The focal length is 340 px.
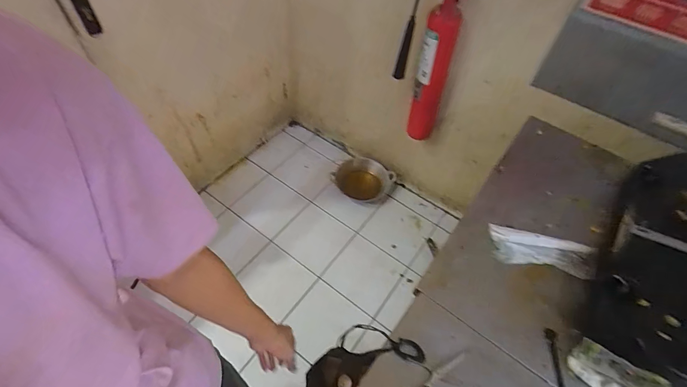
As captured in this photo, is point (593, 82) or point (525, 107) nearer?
point (593, 82)

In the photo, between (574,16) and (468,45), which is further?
(468,45)

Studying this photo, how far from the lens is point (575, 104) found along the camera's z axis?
1.120 metres

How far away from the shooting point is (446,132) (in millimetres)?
1571

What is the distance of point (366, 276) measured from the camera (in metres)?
1.653

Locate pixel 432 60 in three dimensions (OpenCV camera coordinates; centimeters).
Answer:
(32.2, -48.3, 123.2)

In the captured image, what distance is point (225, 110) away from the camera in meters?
1.691

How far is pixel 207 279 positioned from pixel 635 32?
113.3 cm

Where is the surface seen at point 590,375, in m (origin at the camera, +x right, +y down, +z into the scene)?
(0.434, 0.319, 0.594)

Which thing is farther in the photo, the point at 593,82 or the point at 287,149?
the point at 287,149

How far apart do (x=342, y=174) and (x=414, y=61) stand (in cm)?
81.7

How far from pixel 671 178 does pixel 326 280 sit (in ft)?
4.205

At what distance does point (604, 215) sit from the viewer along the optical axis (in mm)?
821

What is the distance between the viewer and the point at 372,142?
198.8 centimetres

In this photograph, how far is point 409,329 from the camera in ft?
2.095

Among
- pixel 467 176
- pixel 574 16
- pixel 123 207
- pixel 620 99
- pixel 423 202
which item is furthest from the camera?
pixel 423 202

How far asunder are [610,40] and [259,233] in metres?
1.561

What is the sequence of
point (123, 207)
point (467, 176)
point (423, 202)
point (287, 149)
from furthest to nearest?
point (287, 149)
point (423, 202)
point (467, 176)
point (123, 207)

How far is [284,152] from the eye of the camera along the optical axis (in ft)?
7.139

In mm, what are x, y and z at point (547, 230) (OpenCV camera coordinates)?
(489, 89, 812)

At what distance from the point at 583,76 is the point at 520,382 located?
92.0 cm

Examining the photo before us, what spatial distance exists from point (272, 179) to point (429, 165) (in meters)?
0.931

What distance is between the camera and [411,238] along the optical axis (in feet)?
5.858
